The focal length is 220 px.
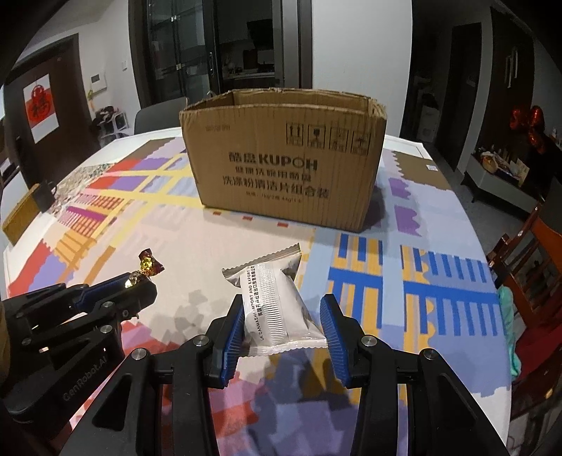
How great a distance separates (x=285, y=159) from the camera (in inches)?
8.52

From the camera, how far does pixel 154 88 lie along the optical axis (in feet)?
4.433

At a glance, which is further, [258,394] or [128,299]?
[258,394]

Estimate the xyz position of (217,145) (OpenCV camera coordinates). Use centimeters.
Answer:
(-7.7, -11.1, 22.4)

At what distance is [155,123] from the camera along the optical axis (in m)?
0.792

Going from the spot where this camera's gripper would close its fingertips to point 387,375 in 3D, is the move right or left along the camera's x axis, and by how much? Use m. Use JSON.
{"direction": "right", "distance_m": 0.032}

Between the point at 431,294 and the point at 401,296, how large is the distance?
4.1 cm

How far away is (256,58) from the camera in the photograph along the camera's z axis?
103.39 inches

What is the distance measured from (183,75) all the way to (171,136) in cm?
124.5

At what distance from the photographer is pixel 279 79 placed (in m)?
1.292

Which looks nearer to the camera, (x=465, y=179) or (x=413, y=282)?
(x=413, y=282)

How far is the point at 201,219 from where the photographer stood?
0.296 meters

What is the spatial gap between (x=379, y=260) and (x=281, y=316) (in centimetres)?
17.7

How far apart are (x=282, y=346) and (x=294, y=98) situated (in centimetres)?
33.1

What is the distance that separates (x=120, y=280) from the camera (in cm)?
11.8

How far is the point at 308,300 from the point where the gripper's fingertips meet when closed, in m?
0.084

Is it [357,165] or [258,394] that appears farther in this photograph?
[357,165]

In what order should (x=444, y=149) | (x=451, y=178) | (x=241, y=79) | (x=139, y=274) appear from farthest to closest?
(x=241, y=79), (x=444, y=149), (x=451, y=178), (x=139, y=274)

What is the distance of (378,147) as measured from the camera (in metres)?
0.178

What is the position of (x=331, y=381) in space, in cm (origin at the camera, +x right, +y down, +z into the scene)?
(3.9, 11.7, 15.1)

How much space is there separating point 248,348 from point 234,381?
0.307 feet

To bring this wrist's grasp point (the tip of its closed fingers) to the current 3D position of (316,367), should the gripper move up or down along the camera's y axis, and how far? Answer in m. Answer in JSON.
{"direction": "down", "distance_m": 0.070}

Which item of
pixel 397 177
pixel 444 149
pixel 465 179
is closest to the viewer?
pixel 397 177

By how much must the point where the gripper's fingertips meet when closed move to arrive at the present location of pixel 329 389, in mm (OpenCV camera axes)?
(36, 86, 17)

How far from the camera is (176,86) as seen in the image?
4.372 ft

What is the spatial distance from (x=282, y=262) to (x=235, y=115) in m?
0.161

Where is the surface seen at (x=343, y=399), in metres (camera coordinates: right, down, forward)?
(0.049, 0.130, 0.139)
